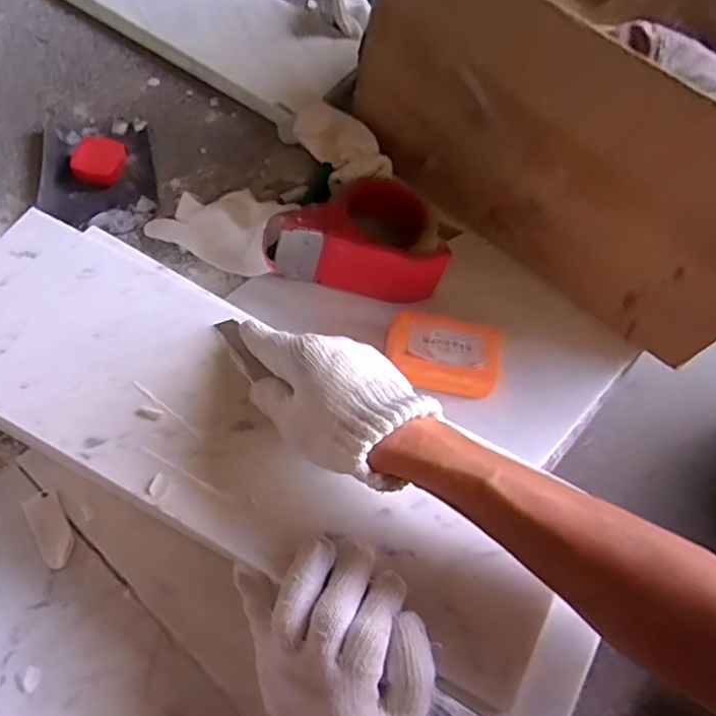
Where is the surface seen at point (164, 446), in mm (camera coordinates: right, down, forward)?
(-127, 58, 348)

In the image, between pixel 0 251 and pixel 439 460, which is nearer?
pixel 439 460

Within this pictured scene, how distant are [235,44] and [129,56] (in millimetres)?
126

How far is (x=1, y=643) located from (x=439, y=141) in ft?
1.84

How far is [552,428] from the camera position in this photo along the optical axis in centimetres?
52.0

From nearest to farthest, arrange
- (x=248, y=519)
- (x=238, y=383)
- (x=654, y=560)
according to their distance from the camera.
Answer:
(x=654, y=560), (x=248, y=519), (x=238, y=383)

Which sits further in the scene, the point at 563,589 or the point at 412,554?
the point at 412,554

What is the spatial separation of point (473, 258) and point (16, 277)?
0.43 metres

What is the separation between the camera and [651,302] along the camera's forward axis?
53.7 centimetres

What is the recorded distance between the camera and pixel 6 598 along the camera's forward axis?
35.2cm

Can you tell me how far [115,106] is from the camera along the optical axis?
64.6 cm

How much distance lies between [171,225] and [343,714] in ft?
1.49

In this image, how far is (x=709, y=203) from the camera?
46.0 centimetres

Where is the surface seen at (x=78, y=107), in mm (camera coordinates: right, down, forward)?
(-315, -274, 641)

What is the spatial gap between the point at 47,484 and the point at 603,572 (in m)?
0.38

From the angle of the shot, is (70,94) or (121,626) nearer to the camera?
(121,626)

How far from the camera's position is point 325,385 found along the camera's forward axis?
0.32 metres

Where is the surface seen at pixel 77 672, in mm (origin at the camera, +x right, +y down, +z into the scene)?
(-193, 217, 338)

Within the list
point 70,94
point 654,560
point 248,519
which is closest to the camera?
point 654,560

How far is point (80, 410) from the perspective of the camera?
35.0cm

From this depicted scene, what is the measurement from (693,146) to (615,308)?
154mm

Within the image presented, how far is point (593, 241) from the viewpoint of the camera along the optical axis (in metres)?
0.54

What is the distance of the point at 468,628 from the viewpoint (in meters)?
0.33
